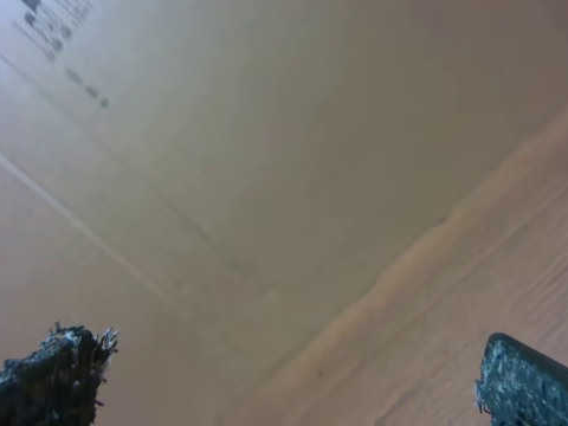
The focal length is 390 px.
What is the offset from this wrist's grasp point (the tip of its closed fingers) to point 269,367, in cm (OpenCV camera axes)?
(-2.9, 24.7, 60.7)

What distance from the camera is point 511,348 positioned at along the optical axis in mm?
83

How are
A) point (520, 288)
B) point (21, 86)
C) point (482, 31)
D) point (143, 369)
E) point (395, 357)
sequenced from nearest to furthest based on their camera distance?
point (520, 288), point (395, 357), point (482, 31), point (21, 86), point (143, 369)

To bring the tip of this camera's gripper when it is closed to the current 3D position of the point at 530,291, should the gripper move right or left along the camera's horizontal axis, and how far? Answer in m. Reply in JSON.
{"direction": "right", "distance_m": 0.239}

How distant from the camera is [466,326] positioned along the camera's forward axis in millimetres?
401

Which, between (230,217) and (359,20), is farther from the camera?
(230,217)

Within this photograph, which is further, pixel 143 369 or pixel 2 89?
pixel 143 369

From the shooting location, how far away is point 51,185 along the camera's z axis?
0.647 m

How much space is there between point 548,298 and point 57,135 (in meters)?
0.702

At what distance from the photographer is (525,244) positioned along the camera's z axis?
415 millimetres

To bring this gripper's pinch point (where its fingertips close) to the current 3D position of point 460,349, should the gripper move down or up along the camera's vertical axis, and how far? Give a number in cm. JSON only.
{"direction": "down", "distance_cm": 10.5}

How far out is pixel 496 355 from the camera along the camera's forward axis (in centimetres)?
8.8

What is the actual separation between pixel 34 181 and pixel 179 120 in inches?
10.59

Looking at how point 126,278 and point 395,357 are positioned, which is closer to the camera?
point 395,357

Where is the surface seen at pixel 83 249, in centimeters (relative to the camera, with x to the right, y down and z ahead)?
(-34.5, 6.2, 67.1)

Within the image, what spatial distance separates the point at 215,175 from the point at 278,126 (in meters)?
0.129

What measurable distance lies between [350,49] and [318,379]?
0.491 meters

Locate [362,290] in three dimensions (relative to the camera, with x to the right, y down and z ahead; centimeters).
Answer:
(13.5, 13.2, 65.1)

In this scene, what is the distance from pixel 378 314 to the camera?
558mm

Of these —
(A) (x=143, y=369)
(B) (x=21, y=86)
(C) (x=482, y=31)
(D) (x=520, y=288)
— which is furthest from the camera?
(A) (x=143, y=369)

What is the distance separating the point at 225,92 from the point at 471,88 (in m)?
0.376

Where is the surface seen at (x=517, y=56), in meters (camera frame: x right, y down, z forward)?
(0.349, -0.234, 0.555)

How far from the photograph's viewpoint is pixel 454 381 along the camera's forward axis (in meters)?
0.364

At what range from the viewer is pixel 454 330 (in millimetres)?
410

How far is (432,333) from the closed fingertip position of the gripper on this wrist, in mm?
397

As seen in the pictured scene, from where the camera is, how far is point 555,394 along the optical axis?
0.068m

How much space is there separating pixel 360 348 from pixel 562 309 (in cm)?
26.8
